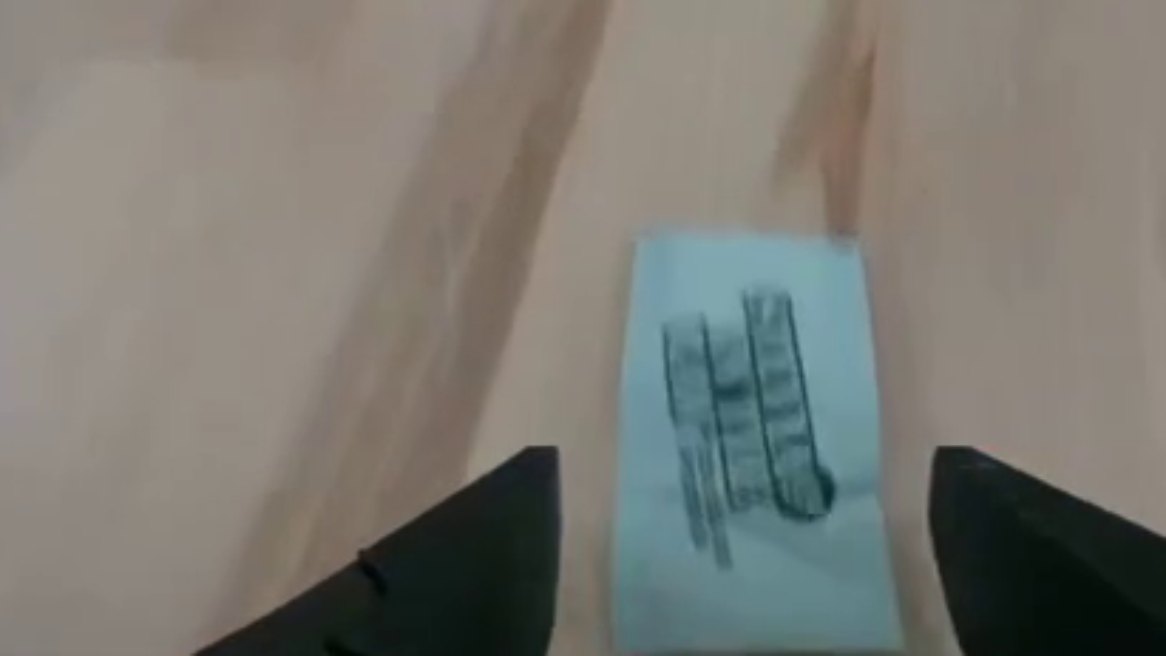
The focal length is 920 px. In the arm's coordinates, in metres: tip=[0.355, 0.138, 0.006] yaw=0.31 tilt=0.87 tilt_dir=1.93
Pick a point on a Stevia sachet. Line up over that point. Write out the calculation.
Stevia sachet: at (750, 441)
Going straight down, the gripper lands at: (740, 517)
Offset right in the image ≈ 0.002 m
Offset up in the image ≈ 0.011 m
Image right, in the arm's axes = (cos(yaw), sin(yaw)) = (cos(0.31), sin(0.31)) = (0.952, 0.305)
Image up, in the arm's axes = (-sin(yaw), cos(yaw)) = (-0.305, 0.952)
Move = offset right * image right + offset up * image up = 0.002 * (0.952, 0.305) + 0.011 * (-0.305, 0.952) = (-0.001, 0.011) m
New position = tip + move = (0.355, 0.138) + (-0.001, 0.011) = (0.354, 0.149) m
Distance to move = sqrt((-0.001)^2 + 0.011^2) = 0.011 m
Lined up to begin with (within 0.02 m)? 0.011 < 0.02, so yes
